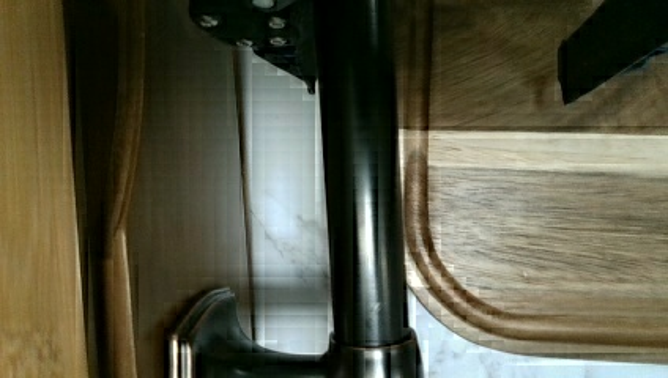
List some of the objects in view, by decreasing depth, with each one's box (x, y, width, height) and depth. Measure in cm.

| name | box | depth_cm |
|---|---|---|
| light brown wooden board | [402, 131, 266, 230] | 19.4 |
| wooden cutting board | [397, 0, 271, 362] | 19.3 |
| light brown wooden board | [0, 0, 87, 378] | 8.9 |

